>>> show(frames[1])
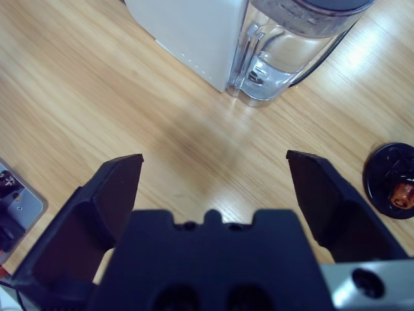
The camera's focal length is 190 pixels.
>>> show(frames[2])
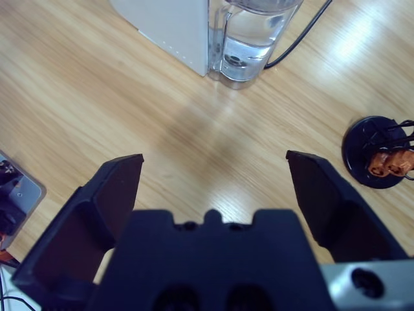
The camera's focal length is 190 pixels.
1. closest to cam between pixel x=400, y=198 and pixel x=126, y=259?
pixel x=126, y=259
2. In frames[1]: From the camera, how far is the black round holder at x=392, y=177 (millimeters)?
267 mm
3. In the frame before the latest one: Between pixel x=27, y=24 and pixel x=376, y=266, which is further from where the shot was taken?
pixel x=27, y=24
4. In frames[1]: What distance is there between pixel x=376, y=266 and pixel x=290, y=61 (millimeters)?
175 mm
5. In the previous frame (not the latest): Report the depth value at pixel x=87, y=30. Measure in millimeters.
277 mm
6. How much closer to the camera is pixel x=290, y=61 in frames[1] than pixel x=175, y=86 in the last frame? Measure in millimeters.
118 mm
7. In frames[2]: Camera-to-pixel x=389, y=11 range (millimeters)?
310 mm
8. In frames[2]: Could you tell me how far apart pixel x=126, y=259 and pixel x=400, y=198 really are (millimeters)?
398 mm
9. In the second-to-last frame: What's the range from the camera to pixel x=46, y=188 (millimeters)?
257 mm
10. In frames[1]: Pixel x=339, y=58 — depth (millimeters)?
290 mm
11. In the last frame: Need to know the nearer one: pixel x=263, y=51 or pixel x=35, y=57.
pixel x=263, y=51
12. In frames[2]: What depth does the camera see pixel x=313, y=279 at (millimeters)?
41 mm
